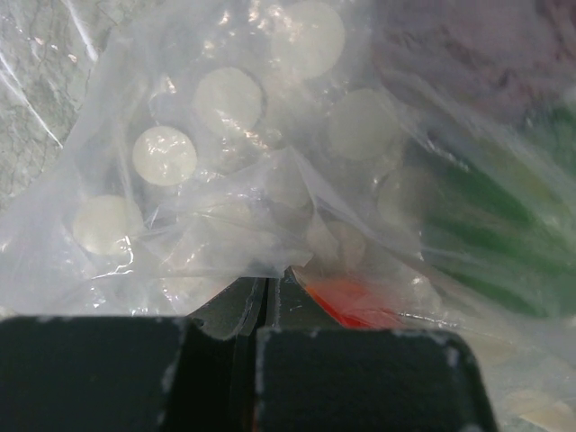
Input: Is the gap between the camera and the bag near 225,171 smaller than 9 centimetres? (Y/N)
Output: N
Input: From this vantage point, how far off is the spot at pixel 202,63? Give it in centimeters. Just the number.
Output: 15.3
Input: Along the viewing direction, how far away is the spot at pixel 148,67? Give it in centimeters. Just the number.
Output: 15.5
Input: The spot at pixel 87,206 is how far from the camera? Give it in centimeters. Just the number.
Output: 18.9
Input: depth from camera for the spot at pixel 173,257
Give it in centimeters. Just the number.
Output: 19.4
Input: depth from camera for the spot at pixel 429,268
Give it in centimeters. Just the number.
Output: 18.4
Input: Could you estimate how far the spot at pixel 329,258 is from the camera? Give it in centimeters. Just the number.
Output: 18.2
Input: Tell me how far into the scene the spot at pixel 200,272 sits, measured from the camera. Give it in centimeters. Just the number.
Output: 19.4
